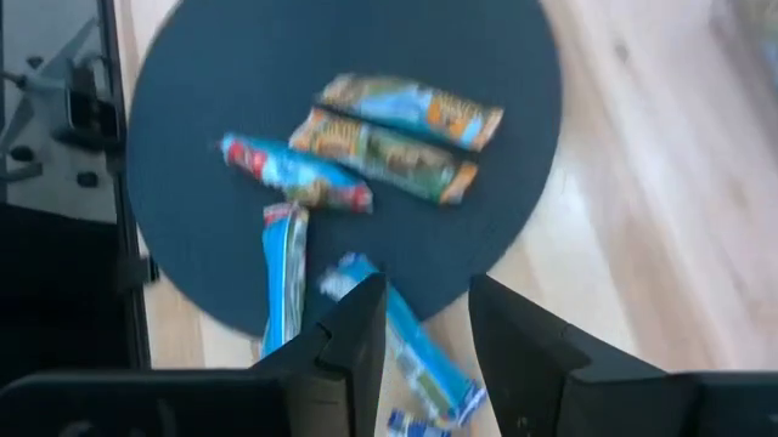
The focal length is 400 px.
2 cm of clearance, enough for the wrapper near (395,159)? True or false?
False.
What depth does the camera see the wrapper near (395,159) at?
About 27.9 cm.
